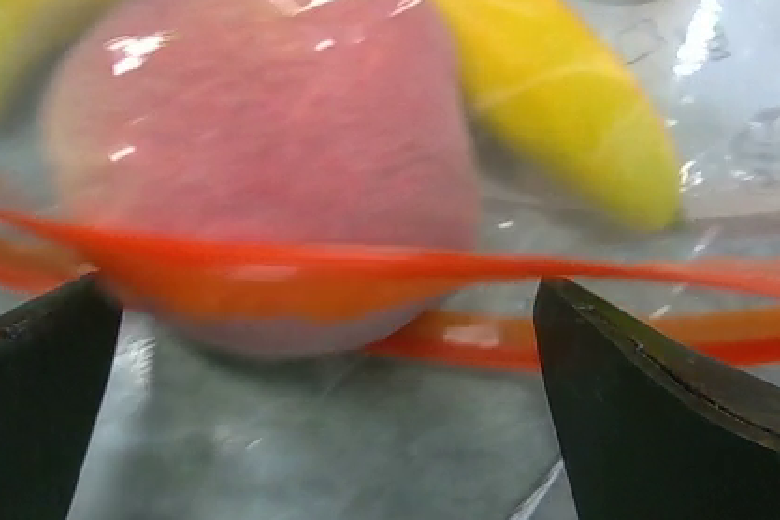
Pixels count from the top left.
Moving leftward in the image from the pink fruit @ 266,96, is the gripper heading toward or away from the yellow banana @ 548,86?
away from
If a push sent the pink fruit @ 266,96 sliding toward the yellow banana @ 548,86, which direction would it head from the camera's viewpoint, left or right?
right
